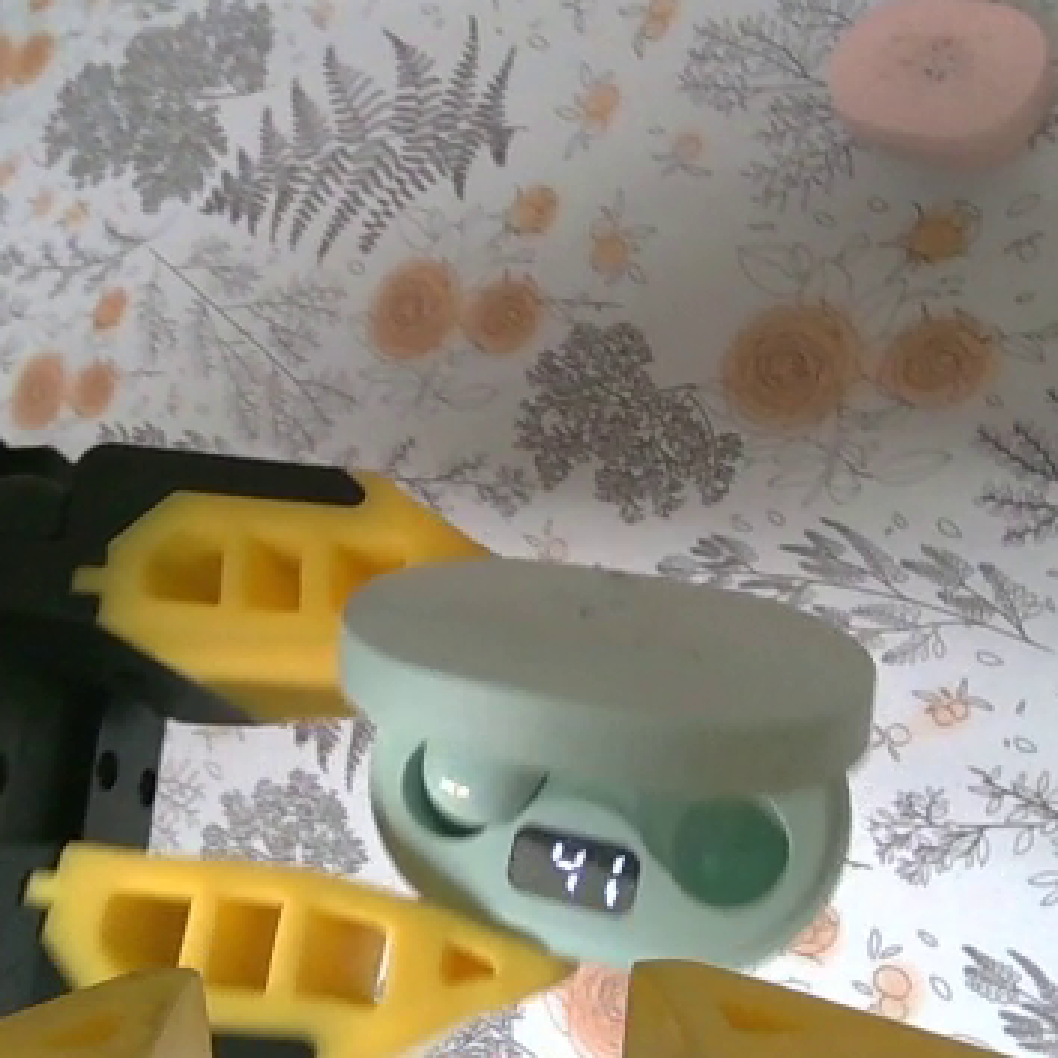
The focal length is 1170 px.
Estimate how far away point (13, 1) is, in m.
0.651
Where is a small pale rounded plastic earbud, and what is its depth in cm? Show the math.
Pixel: (476, 790)
Endpoints: (422, 777), (526, 806)
Size in pixels = √((526 − 422)² + (806 − 777)²) = 108 px
Actual size ≈ 1.4 cm
Distance from the camera = focal length × actual size ÷ size in pixels = 1170 × 1.4 ÷ 108 = 15.2 cm
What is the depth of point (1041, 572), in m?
0.301
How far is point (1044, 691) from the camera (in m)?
0.295
